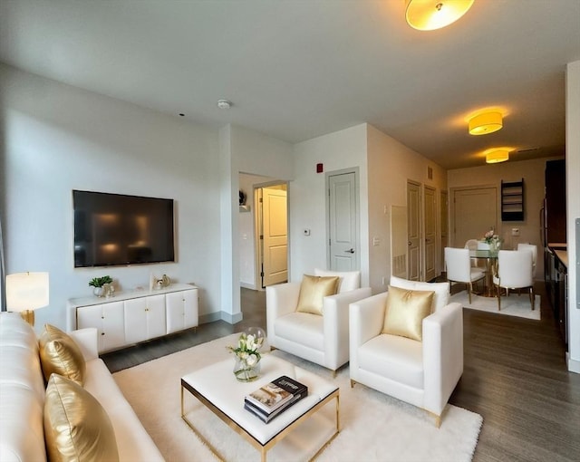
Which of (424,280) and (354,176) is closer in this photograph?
(354,176)

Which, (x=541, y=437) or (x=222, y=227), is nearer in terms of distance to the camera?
(x=541, y=437)

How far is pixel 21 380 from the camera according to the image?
1129mm

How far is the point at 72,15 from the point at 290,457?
3.24m

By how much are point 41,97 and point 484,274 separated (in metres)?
6.88

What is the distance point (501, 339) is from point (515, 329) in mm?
481

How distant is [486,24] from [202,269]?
3.99 metres

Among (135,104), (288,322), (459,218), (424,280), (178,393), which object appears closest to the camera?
(178,393)

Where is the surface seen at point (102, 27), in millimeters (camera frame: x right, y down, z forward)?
(-1395, -1516, 2154)

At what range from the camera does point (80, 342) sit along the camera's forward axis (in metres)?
2.09

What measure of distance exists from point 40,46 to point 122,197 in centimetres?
153

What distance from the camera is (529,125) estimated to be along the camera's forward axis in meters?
4.46

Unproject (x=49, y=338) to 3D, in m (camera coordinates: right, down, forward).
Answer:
(-1.41, 0.63, 1.69)

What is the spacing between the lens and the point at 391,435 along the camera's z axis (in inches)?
71.7

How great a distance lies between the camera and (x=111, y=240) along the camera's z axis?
3.31 meters

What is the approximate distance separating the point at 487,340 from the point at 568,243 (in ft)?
4.36

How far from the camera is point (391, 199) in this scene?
4.96 meters

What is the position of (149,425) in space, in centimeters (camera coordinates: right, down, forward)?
(-94, 131, 194)

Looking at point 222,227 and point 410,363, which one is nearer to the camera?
point 410,363

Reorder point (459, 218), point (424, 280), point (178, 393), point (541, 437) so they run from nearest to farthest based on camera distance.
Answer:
point (541, 437), point (178, 393), point (424, 280), point (459, 218)

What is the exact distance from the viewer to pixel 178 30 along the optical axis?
2.19 meters

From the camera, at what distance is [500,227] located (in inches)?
286

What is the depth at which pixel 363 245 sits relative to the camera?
4.35 m
